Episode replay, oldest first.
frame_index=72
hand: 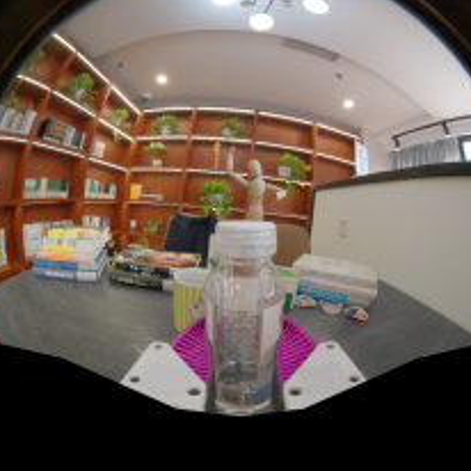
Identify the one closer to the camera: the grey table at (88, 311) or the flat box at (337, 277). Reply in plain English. Closer: the grey table
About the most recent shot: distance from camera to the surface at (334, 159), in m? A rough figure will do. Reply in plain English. 2.3 meters or so.
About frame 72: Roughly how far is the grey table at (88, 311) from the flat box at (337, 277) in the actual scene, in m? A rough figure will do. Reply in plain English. Estimated: 0.5 meters.
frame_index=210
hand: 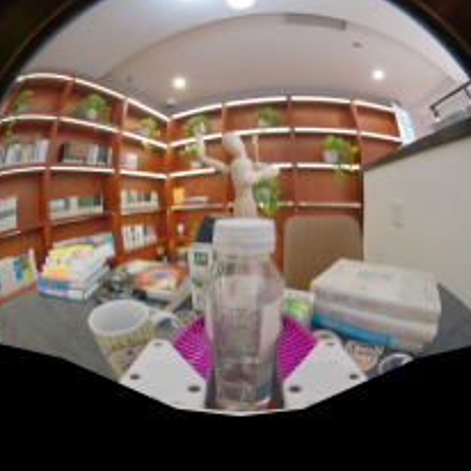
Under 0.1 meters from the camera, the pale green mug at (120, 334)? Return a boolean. False
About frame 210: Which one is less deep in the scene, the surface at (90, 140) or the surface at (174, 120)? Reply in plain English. The closer one is the surface at (90, 140).
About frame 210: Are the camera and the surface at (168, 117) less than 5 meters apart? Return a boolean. True
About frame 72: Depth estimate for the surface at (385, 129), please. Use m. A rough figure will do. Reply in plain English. That's 2.0 meters.
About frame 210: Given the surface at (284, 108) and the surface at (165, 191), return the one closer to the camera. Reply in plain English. Pretty sure it's the surface at (284, 108).
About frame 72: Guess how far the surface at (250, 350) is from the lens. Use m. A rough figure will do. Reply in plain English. I'd estimate 0.1 meters.
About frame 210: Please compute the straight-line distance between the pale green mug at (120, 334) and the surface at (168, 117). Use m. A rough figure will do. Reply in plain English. Approximately 2.8 meters.
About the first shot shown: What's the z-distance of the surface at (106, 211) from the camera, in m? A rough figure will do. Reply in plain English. Maybe 2.2 meters.
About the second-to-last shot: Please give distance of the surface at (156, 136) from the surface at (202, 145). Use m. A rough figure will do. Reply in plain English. Best guess: 0.6 meters.
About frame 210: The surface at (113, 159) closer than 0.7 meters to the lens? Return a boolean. False
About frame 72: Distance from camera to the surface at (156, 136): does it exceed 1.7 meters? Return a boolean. True
